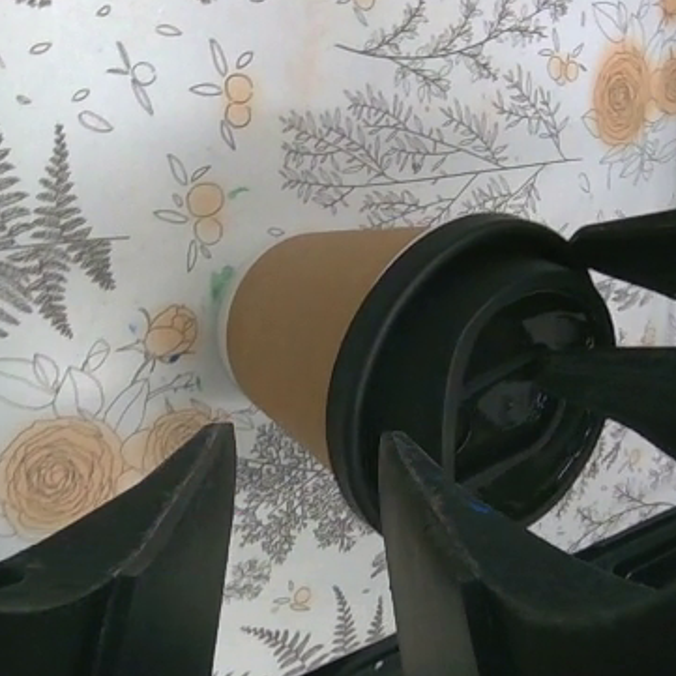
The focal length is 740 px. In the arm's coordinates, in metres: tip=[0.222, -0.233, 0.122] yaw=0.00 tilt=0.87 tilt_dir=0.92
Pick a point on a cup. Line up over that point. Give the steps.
Cup: at (356, 336)
Going straight down, the gripper lands at: (118, 355)
Gap right in the picture ≈ 0.021 m
Gap up in the picture ≈ 0.019 m
Picture right, in the arm's axes = (cos(yaw), sin(yaw)) = (cos(0.00), sin(0.00)) = (1.000, 0.000)
Picture up, in the arm's axes = (-sin(yaw), cos(yaw)) = (0.000, 1.000)
Move = gap right * picture right + gap up * picture up = 0.021 * (1.000, 0.000) + 0.019 * (0.000, 1.000) = (0.021, 0.019) m
New position = tip + move = (0.222, -0.233) + (0.021, 0.019) = (0.243, -0.214) m
Length of the move = sqrt(0.021^2 + 0.019^2) = 0.028 m
Already lined up (within 0.02 m)? 0.028 >= 0.02, so no
